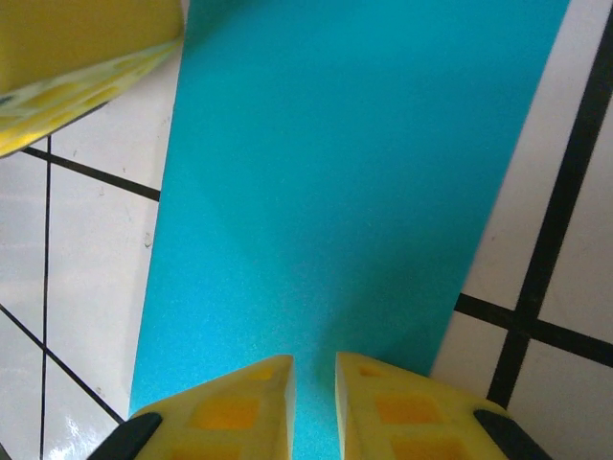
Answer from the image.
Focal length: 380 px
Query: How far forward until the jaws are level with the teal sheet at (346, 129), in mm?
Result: 22 mm
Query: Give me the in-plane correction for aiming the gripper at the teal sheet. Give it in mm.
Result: 7 mm to the right, 55 mm up
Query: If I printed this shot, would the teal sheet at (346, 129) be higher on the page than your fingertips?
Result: yes
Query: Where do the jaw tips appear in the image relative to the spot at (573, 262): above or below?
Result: below
